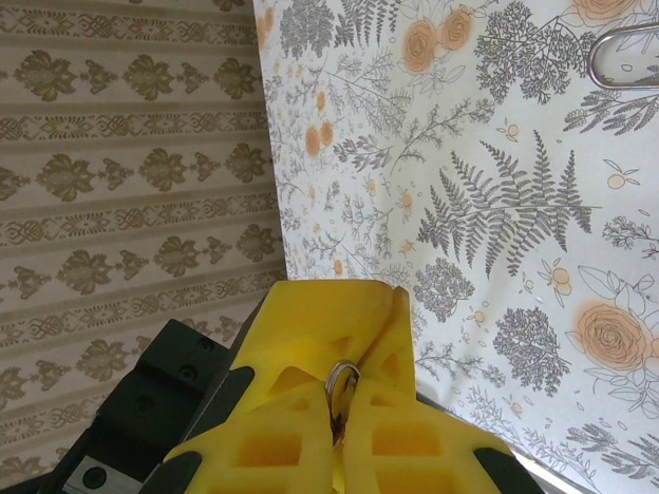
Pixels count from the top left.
(1) Next: the surface at <150, 391> or the surface at <533, 245>, which is closer to the camera?
A. the surface at <150, 391>
B. the surface at <533, 245>
Solution: A.
(2) Which sits further from the lens, the surface at <76, 281> or the surface at <583, 174>?
A. the surface at <583, 174>
B. the surface at <76, 281>
Solution: B.
(3) Of the surface at <621, 400> and the surface at <118, 185>, which is a longer way from the camera?
A. the surface at <118, 185>
B. the surface at <621, 400>
Solution: A.
(4) What distance is the surface at <533, 264> from the camera at?
A. 21.5 inches
B. 5.5 inches
C. 10.9 inches
D. 42.4 inches
Solution: C.
(5) Could you work out the distance between the surface at <533, 245> and the surface at <118, 185>?
A. 23.1 inches
B. 44.4 inches
Solution: A.
